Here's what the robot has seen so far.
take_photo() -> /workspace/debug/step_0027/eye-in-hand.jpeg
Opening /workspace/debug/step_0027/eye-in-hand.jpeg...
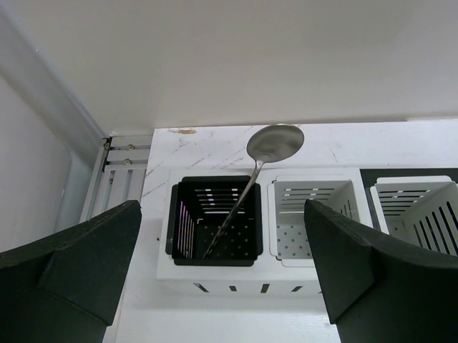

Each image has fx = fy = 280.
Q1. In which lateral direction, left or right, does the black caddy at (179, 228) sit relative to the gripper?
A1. left

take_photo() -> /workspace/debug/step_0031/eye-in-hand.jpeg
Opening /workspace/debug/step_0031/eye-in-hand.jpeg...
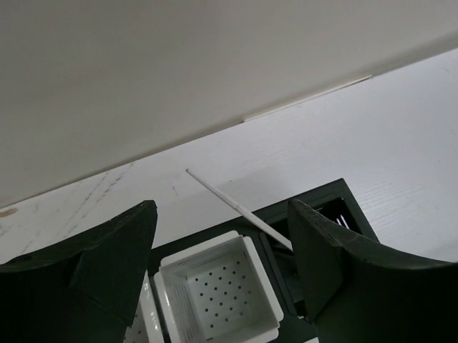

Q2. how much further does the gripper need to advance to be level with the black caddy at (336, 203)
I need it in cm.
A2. 5.7

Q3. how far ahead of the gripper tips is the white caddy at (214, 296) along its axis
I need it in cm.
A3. 1.1

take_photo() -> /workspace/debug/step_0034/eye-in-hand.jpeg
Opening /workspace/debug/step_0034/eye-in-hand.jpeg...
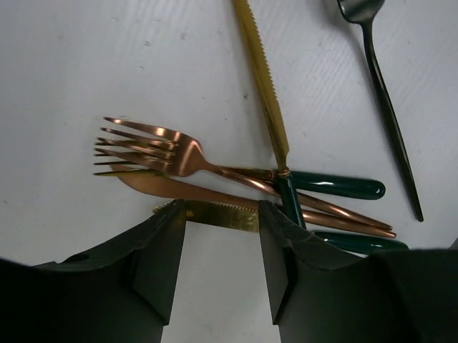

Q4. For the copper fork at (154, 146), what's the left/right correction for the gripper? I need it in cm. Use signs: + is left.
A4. 4.1

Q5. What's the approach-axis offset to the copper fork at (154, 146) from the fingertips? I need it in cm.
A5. 4.0

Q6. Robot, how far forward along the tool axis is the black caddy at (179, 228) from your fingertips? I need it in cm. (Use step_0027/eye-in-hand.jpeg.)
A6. 4.8

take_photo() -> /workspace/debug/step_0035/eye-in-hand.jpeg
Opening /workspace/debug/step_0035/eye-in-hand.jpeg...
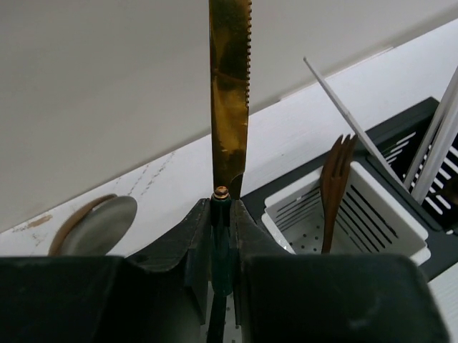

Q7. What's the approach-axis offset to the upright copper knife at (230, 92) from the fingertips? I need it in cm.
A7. 1.5

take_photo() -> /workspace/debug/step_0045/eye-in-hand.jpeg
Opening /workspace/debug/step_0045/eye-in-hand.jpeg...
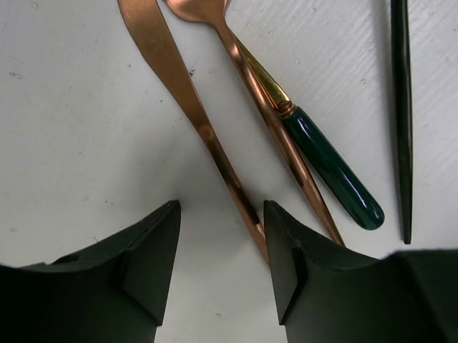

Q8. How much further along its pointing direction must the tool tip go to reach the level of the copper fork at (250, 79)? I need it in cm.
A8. 2.1

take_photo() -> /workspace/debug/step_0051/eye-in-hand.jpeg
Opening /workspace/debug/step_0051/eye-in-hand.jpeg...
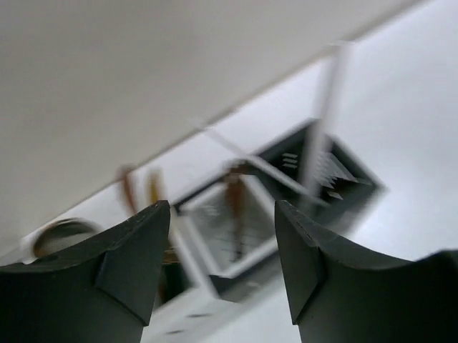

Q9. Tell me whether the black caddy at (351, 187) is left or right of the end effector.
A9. right

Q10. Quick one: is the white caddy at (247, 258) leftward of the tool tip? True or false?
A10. false

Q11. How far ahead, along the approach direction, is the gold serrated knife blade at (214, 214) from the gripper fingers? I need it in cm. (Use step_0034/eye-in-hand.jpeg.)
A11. 1.9

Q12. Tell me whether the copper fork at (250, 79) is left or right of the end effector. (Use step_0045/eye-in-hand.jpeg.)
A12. right

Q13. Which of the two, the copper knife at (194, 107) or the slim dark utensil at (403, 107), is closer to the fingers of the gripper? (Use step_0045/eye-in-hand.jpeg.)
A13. copper knife

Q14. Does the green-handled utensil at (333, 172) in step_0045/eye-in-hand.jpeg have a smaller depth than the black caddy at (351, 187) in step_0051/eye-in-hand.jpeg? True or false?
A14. true

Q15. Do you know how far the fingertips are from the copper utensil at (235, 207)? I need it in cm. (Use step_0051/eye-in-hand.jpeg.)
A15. 14.8

